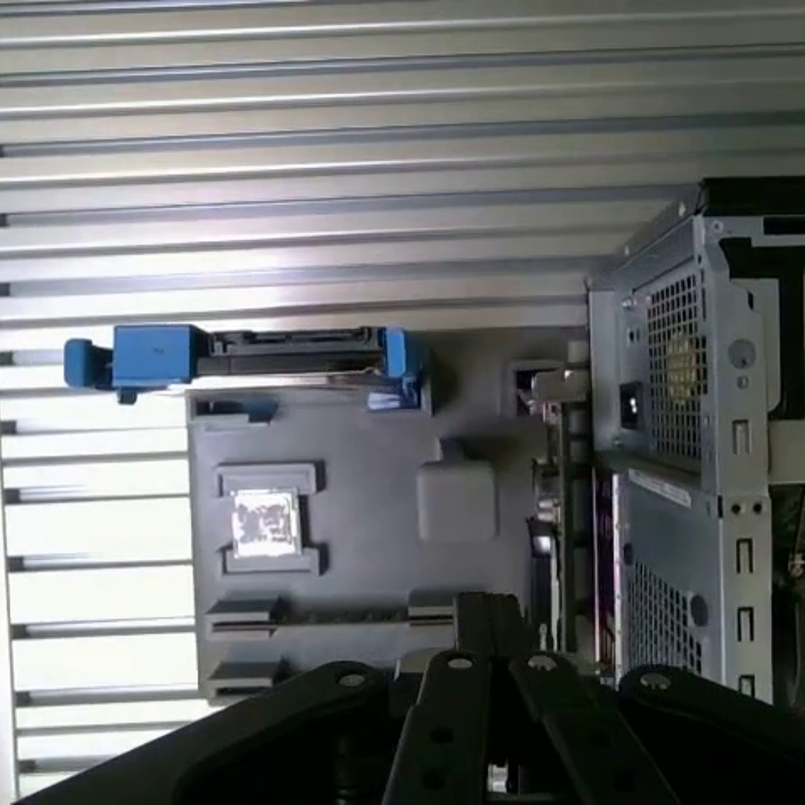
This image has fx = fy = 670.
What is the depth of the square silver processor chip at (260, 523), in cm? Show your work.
True size ~ 3.6 cm
Endpoints: (232, 523), (299, 523)
Size in pixels = 299 - 232 = 67 px
Depth = focal length * true size / size in pixels = 670 * 3.6 / 67 = 36.0 cm
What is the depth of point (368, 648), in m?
0.369
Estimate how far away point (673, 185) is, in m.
0.380
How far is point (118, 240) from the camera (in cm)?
37.8
